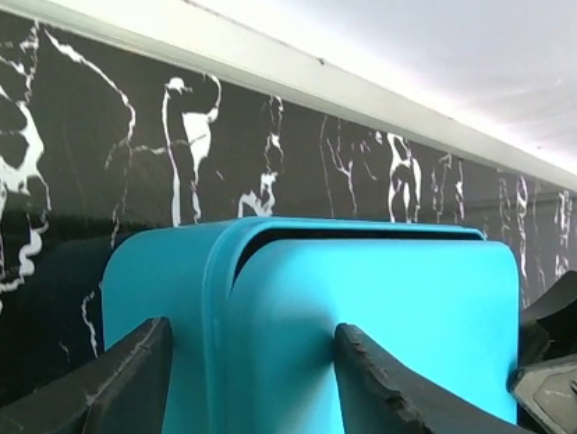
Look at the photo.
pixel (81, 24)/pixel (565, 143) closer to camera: pixel (81, 24)
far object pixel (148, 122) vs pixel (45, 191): pixel (148, 122)
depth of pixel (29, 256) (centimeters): 15.9
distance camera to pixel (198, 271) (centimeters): 13.7
